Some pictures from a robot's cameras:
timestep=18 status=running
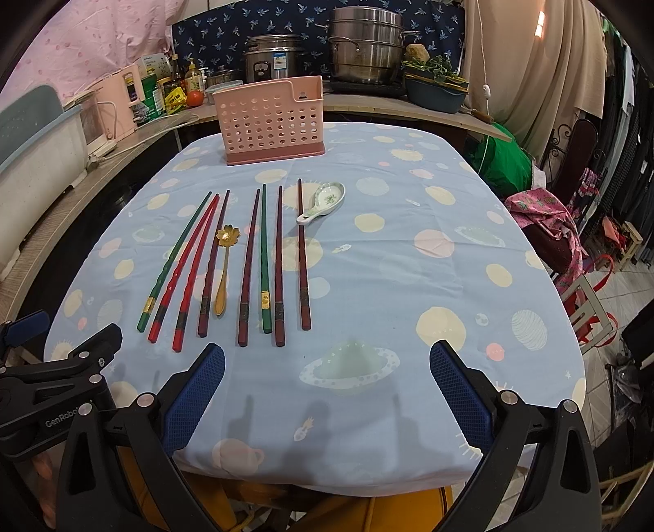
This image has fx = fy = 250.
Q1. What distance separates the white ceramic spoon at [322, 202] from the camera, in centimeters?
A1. about 31.7 cm

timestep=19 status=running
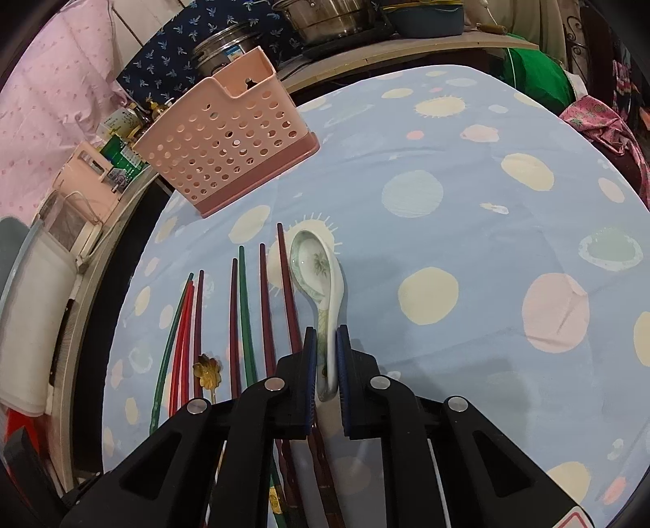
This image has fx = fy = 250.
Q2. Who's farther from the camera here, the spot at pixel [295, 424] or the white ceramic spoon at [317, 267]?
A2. the white ceramic spoon at [317, 267]

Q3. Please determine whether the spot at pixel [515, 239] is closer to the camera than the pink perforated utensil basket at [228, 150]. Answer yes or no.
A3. yes

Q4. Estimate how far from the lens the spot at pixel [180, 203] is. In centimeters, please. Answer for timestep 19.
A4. about 40.1 cm

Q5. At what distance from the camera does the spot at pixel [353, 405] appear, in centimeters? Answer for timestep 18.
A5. about 16.4 cm

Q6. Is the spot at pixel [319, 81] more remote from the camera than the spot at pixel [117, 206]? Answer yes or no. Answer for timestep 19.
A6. no

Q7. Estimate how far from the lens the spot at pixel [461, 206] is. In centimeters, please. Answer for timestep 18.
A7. about 32.1 cm

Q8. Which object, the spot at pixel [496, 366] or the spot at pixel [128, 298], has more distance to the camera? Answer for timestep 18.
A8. the spot at pixel [128, 298]

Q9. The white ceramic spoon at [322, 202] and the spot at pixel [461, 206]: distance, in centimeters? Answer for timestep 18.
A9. about 19.9 cm

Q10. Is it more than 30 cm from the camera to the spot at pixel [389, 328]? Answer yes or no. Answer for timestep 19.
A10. no

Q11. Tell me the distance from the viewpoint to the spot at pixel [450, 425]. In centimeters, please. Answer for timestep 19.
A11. about 5.3 cm

